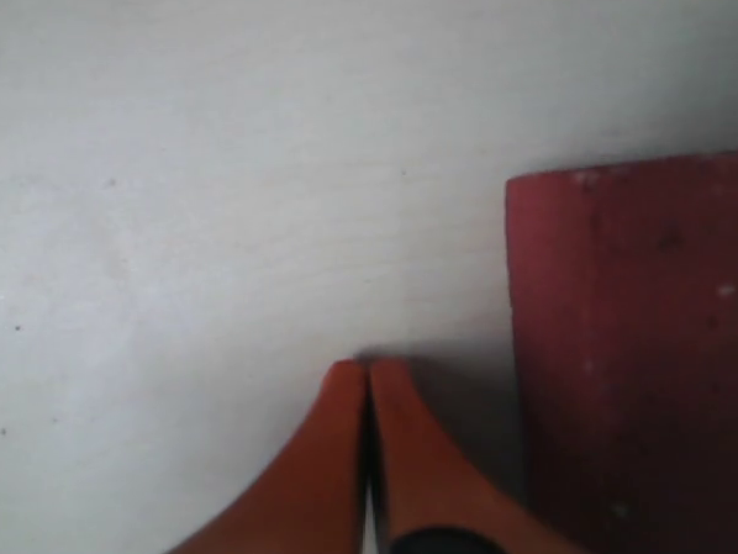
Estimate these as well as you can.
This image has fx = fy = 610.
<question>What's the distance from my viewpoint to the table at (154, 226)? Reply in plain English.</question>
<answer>The camera is separated from the table at (154, 226) by 12.5 cm.</answer>
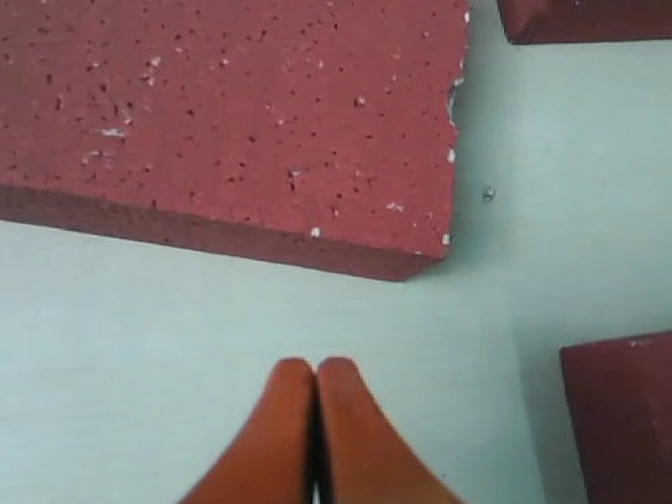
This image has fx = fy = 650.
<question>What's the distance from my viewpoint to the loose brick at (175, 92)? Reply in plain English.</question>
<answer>The camera is separated from the loose brick at (175, 92) by 19.5 cm.</answer>
